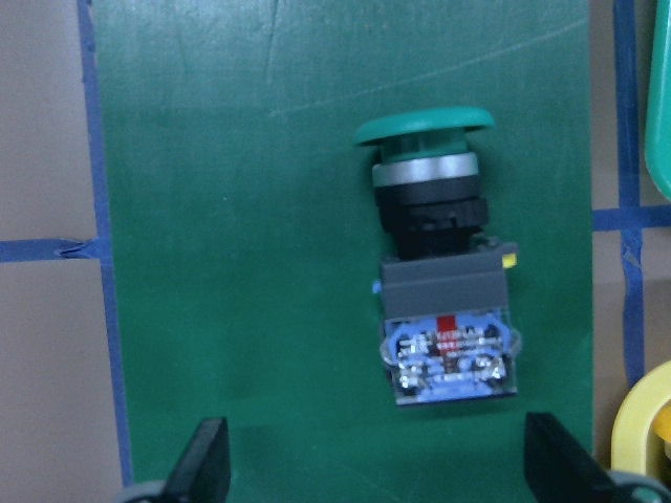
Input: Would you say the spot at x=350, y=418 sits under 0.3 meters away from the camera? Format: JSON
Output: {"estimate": true}
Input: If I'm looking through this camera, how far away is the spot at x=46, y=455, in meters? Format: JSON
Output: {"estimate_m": 0.227}
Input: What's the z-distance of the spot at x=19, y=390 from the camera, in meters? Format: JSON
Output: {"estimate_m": 0.225}
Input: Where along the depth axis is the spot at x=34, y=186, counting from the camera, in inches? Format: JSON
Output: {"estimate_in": 8.6}
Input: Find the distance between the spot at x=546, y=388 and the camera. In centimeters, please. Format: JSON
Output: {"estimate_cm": 15.5}
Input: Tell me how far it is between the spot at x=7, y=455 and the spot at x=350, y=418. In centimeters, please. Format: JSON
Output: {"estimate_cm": 18.0}
